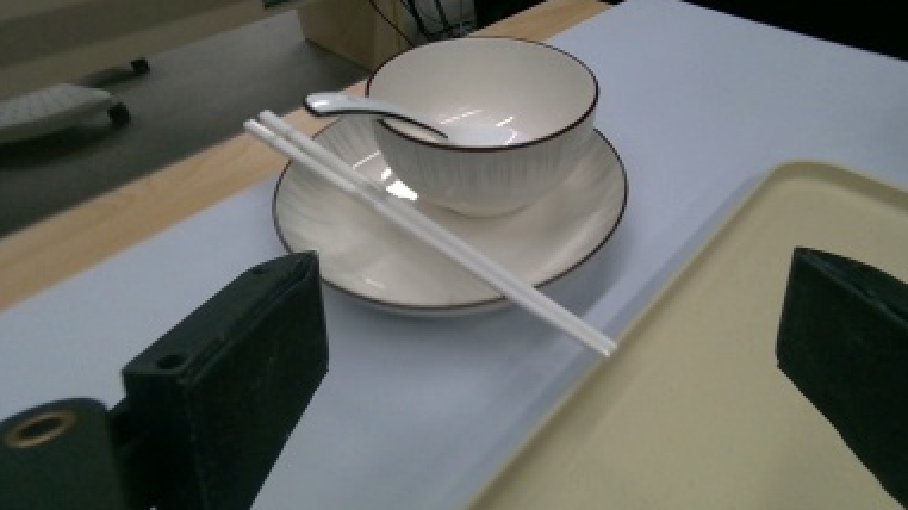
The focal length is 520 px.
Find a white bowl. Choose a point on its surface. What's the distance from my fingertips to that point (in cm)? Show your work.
Where the fingertips would meet: at (542, 277), depth ~ 11.4 cm
White bowl: at (511, 86), depth ~ 29.3 cm
Ahead = object depth - fingertip depth = 29.3 - 11.4 = 17.9 cm
Right of the fingertips ~ -0.2 cm
Down from the fingertips ~ -9.6 cm
Distance = sqrt(ahead**2 + right**2 + down**2) = sqrt(17.9**2 + (-0.2)**2 + (-9.6)**2) = 20.3 cm
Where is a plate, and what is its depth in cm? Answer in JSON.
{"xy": [542, 239], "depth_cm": 26.6}
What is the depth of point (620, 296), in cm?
24.8
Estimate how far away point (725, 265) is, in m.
0.26
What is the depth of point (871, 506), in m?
0.18
